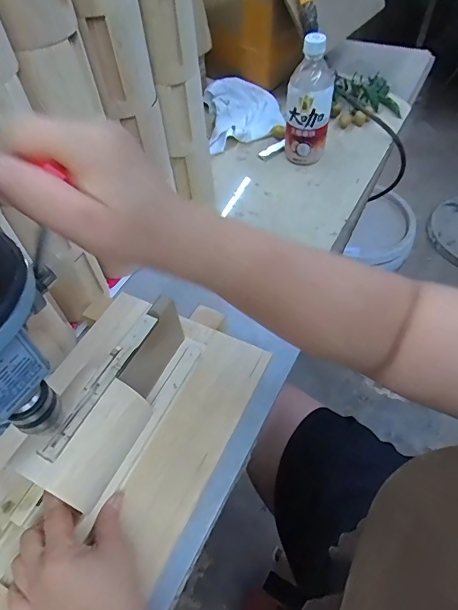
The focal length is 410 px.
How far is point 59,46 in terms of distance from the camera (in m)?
0.357

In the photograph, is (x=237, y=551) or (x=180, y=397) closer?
(x=180, y=397)

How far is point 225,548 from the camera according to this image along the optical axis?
95.5cm

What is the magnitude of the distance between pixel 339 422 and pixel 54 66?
539 mm

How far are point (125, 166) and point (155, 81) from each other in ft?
1.128

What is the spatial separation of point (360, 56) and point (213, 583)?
4.033 ft

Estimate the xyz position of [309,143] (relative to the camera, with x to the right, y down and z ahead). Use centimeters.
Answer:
(12.9, -26.0, 66.3)

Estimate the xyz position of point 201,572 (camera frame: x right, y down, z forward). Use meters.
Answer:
(-0.063, 0.606, 0.929)

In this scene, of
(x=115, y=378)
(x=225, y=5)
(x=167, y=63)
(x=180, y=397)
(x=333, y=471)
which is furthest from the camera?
(x=225, y=5)

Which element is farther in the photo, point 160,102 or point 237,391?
point 160,102

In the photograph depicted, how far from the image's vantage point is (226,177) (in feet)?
2.292

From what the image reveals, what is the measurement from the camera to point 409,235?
1.027 metres

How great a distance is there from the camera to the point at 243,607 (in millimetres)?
911

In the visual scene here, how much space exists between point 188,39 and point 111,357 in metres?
0.380

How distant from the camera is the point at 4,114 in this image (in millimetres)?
326

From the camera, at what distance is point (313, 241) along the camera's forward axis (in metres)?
0.610

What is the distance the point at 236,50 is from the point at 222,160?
0.232m

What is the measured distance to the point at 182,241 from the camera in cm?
22.5

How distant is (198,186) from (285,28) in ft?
1.119

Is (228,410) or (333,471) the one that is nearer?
(228,410)

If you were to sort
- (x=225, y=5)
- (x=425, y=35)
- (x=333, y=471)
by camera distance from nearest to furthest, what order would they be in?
(x=333, y=471)
(x=225, y=5)
(x=425, y=35)

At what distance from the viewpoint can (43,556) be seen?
12.15 inches

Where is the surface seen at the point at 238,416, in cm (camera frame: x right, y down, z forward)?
(1.0, 11.5, 42.2)
